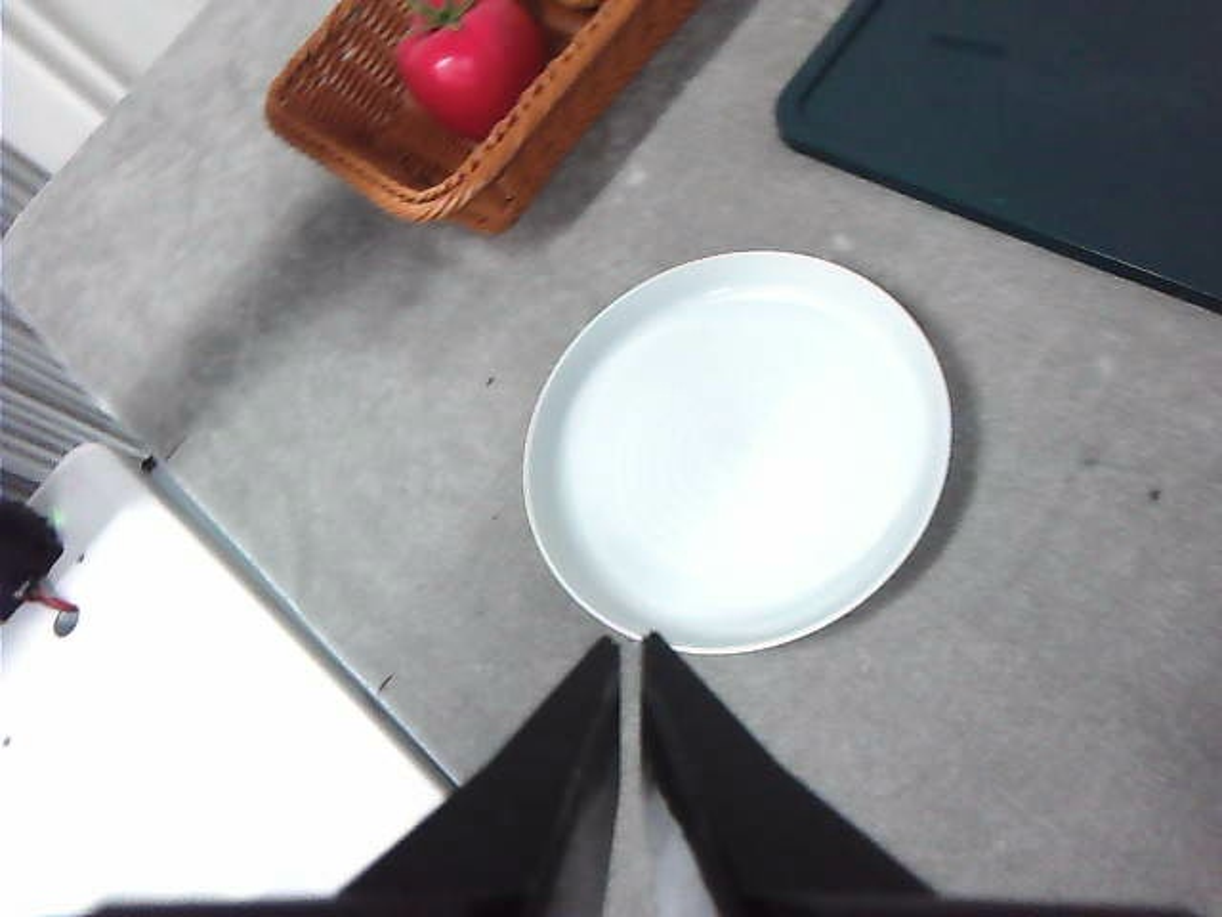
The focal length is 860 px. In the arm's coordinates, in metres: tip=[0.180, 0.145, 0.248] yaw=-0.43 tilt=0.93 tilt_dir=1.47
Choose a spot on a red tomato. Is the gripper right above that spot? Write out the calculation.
Red tomato: at (472, 58)
Where the gripper would land: (873, 819)
Gap right in the picture ≈ -0.148 m
Gap up in the picture ≈ 0.366 m
Picture right, in the arm's axes = (cos(yaw), sin(yaw)) = (cos(-0.43), sin(-0.43)) = (0.909, -0.417)
Picture up, in the arm's axes = (-sin(yaw), cos(yaw)) = (0.417, 0.909)
Move = gap right · picture right + gap up · picture up = -0.148 · (0.909, -0.417) + 0.366 · (0.417, 0.909) = (0.018, 0.394) m
Target = tip + move = (0.180, 0.145) + (0.018, 0.394) = (0.198, 0.539) m
Length of the move = √(0.018² + 0.394²) = 0.394 m
Lined up (within 0.02 m)? 0.394 ≥ 0.02, so no
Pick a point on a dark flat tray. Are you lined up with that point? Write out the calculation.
Dark flat tray: at (1041, 115)
Where the gripper would land: (873, 819)
Gap right in the picture ≈ 0.112 m
Gap up in the picture ≈ 0.287 m
Picture right, in the arm's axes = (cos(yaw), sin(yaw)) = (cos(-0.43), sin(-0.43)) = (0.909, -0.417)
Picture up, in the arm's axes = (-sin(yaw), cos(yaw)) = (0.417, 0.909)
Move = gap right · picture right + gap up · picture up = 0.112 · (0.909, -0.417) + 0.287 · (0.417, 0.909) = (0.221, 0.214) m
Target = tip + move = (0.180, 0.145) + (0.221, 0.214) = (0.401, 0.359) m
Length of the move = √(0.221² + 0.214²) = 0.308 m
Lined up (within 0.02 m)? 0.308 ≥ 0.02, so no
